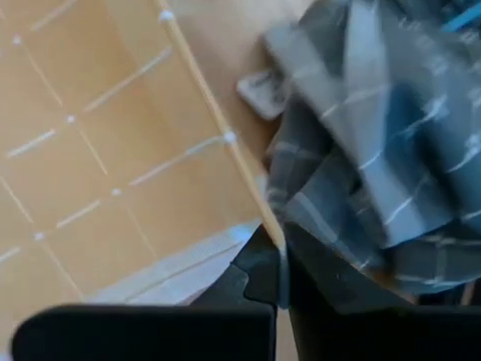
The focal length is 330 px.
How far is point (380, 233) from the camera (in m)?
0.196
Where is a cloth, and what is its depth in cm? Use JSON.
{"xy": [401, 154], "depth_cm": 18.2}
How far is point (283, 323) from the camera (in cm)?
19.5
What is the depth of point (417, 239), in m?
0.209
